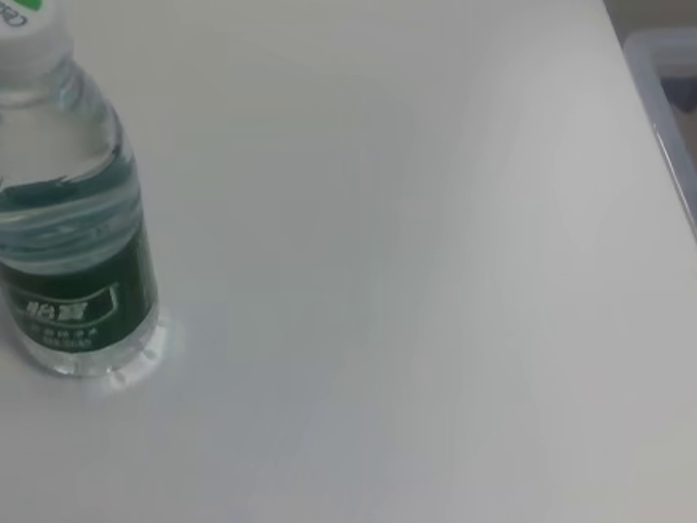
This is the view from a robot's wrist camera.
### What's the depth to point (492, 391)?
about 42.4 cm

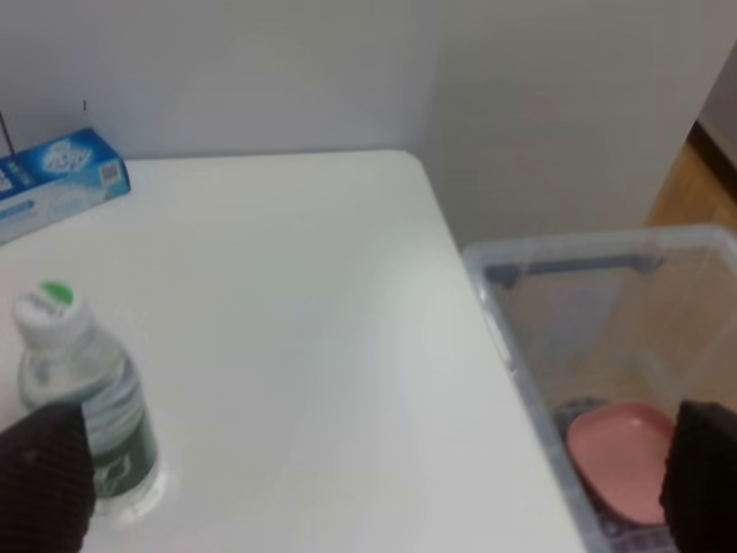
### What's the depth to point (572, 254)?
about 67.1 cm

